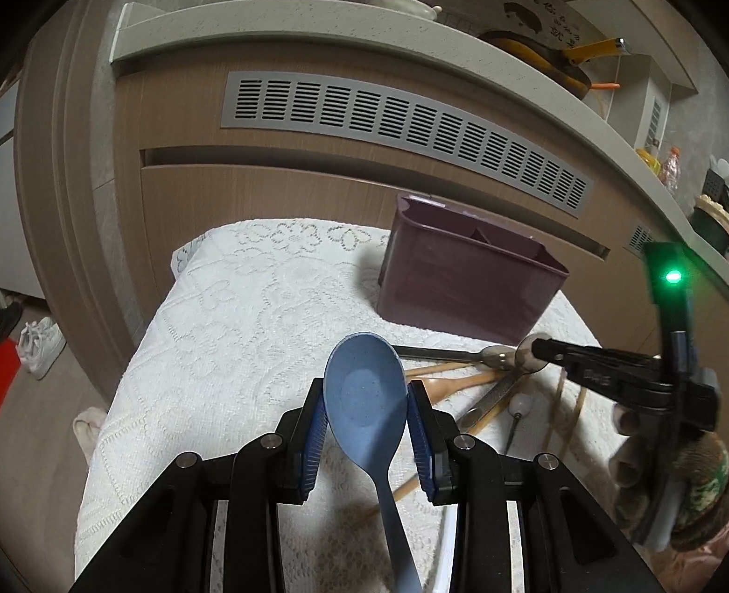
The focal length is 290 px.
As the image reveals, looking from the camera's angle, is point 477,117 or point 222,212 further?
point 222,212

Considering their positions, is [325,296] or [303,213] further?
[303,213]

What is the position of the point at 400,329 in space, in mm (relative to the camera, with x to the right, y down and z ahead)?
(35, 33, 280)

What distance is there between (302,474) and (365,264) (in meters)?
0.31

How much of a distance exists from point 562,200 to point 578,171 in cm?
6.3

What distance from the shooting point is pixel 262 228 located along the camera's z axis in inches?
14.59

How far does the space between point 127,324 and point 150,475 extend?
1.434ft

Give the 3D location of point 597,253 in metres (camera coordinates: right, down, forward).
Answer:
(0.503, -0.100, 0.467)

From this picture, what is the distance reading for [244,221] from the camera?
0.38m

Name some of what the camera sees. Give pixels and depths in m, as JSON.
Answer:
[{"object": "blue spoon", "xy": [368, 406], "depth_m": 0.115}, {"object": "wooden cabinet", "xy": [272, 191], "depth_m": 0.367}, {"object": "table", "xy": [216, 322], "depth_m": 0.232}]

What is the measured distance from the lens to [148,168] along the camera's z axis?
12.19 inches

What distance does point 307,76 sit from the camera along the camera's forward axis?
0.899 feet

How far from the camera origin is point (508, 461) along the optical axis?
0.216ft

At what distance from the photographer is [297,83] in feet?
0.92

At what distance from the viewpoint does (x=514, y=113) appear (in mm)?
307

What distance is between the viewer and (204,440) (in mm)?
149

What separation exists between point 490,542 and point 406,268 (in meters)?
0.23

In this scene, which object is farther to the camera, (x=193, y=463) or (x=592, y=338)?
(x=592, y=338)
